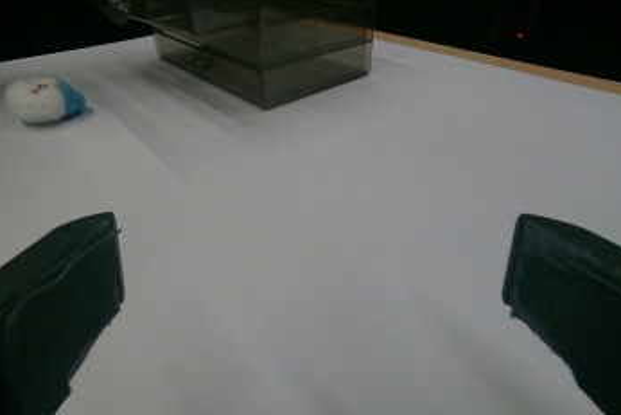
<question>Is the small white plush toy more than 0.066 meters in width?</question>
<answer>nope</answer>
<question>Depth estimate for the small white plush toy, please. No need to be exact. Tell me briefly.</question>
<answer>0.32 meters.</answer>
